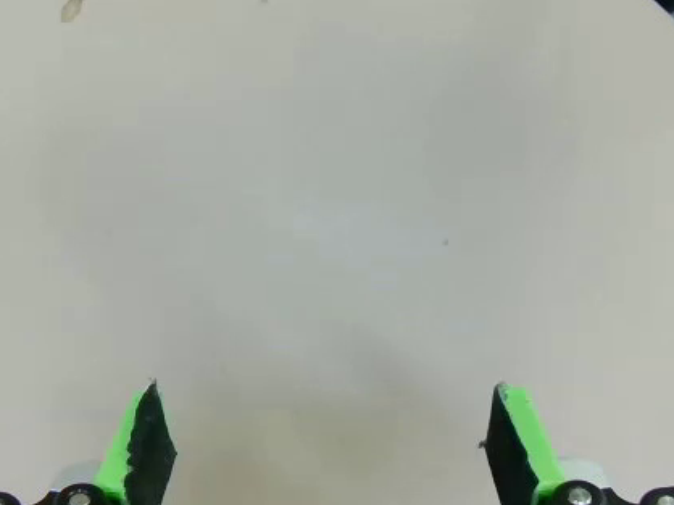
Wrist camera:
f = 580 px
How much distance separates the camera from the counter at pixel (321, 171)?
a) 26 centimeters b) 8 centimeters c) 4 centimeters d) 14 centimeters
a

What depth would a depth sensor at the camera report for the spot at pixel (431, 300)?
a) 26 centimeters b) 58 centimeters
a

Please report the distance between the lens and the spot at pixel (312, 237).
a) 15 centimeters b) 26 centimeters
b

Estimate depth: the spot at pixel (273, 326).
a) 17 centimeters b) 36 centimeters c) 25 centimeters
c

